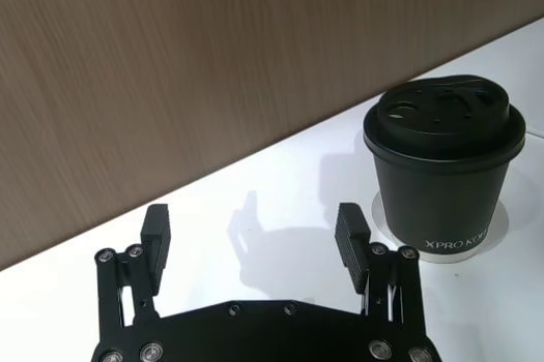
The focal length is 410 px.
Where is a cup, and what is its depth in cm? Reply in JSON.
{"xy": [445, 161], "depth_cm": 21.1}
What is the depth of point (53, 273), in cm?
34.0
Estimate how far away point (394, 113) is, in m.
0.24
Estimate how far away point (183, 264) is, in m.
0.32
